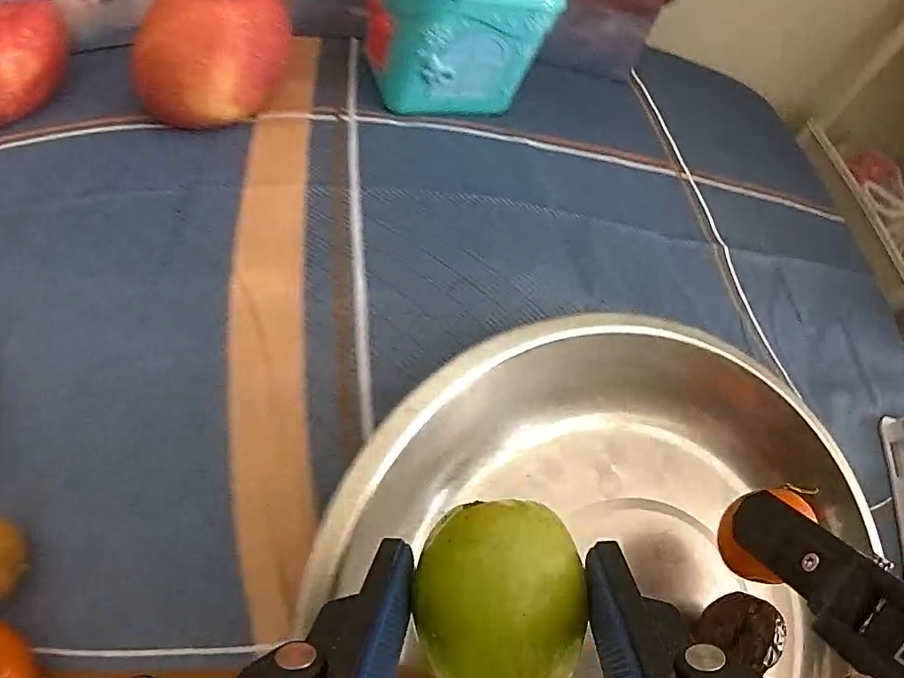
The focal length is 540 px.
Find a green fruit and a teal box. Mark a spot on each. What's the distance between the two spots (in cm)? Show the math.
Green fruit: pixel (500, 583), depth ≈ 9.9 cm
Teal box: pixel (451, 36), depth ≈ 20.1 cm
Gap across the image ≈ 20.0 cm
Depth gap = 20.1 - 9.9 = 10.2 cm
Straight-line distance = √(gap across the image² + depth gap²) = √(20.0² + 10.2²) = 22.5 cm
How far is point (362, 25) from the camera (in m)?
0.253
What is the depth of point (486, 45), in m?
0.212
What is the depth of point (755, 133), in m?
0.368
